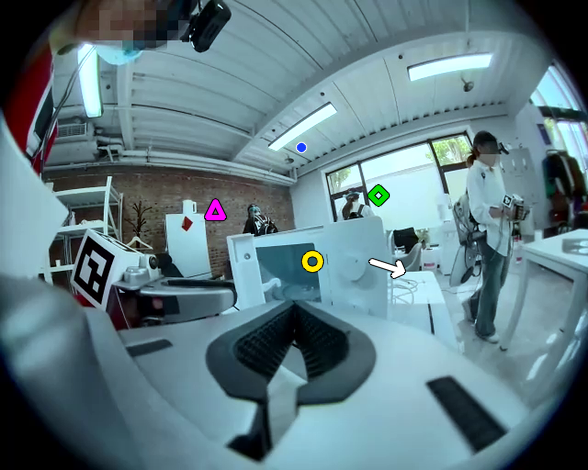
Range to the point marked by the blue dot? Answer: approximately 2.64 m
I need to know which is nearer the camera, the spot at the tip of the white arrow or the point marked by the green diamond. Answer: the spot at the tip of the white arrow
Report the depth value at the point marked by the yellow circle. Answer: approximately 0.29 m
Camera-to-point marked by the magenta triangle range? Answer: approximately 2.36 m
